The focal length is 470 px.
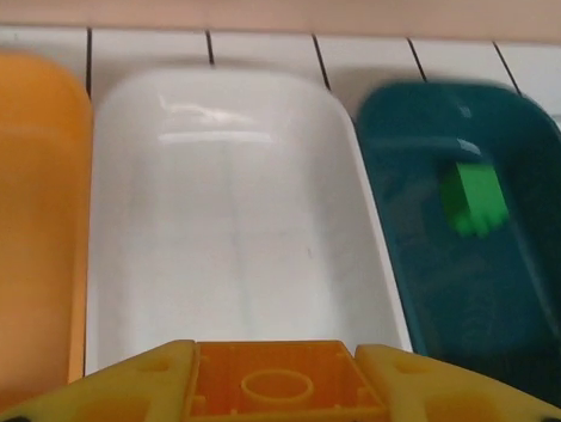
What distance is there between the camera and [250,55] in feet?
1.341

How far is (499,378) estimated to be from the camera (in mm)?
323

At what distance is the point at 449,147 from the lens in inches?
15.74

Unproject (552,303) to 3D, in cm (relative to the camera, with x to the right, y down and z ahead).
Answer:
(20.1, 6.8, 35.4)

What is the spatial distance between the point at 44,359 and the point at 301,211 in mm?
190

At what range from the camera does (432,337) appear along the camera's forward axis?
1.067ft

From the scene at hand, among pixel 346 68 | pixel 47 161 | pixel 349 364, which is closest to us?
pixel 349 364

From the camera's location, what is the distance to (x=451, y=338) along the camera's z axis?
328 millimetres

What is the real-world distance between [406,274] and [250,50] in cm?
23.1

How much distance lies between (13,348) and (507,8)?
49.7 centimetres

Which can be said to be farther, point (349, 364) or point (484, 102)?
point (484, 102)

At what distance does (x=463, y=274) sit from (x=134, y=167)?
0.251m

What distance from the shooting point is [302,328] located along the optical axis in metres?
0.311

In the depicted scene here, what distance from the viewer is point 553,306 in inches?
13.89

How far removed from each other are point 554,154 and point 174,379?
36.1 centimetres

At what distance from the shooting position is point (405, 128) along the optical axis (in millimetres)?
381

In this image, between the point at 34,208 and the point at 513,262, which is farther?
the point at 513,262

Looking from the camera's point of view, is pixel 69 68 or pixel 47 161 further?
pixel 69 68

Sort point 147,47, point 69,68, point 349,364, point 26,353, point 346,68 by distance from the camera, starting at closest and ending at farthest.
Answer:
point 349,364
point 26,353
point 69,68
point 147,47
point 346,68

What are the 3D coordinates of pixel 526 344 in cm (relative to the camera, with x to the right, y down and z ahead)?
(17.4, 9.4, 33.9)

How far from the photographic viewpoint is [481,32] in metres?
0.475

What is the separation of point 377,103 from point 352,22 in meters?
0.132

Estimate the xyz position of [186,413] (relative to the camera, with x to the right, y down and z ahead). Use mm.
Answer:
(-14, 30, 70)
